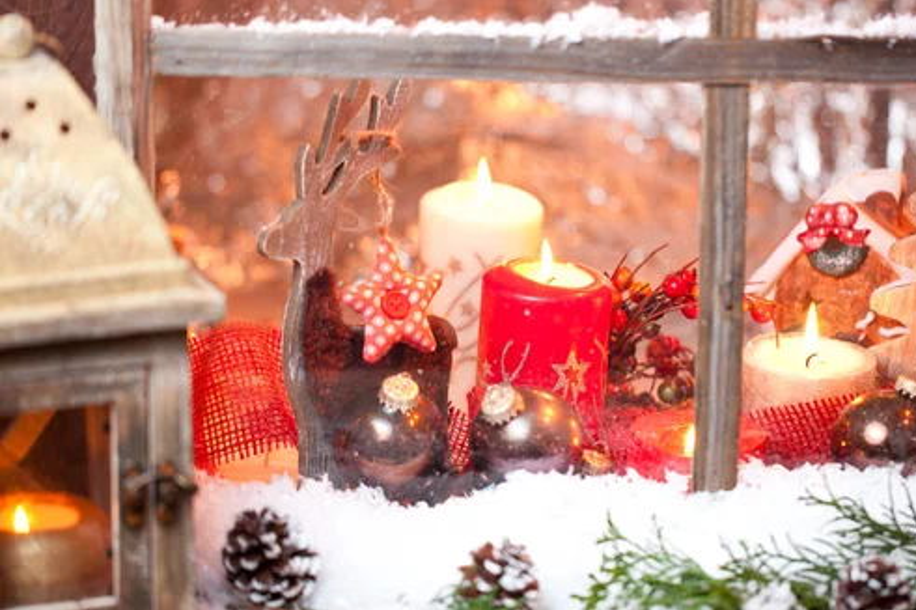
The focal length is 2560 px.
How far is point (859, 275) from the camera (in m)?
1.513
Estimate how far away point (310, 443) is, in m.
1.346
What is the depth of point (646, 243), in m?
1.538
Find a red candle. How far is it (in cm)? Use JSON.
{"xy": [547, 331], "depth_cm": 139.2}
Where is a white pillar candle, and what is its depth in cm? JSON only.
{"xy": [472, 250], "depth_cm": 145.6}
